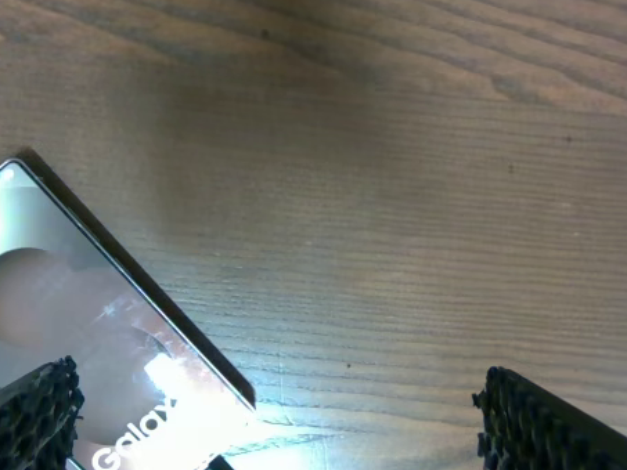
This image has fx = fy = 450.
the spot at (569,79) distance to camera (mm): 255
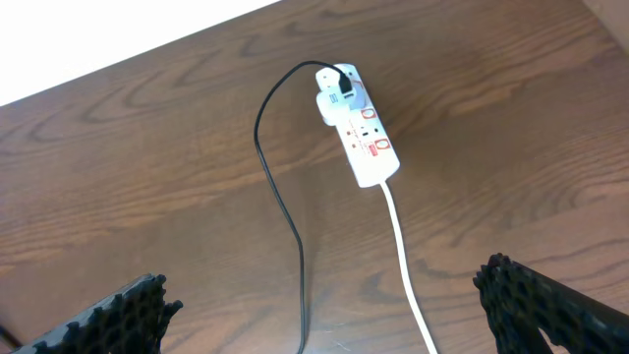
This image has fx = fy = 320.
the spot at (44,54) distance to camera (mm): 577
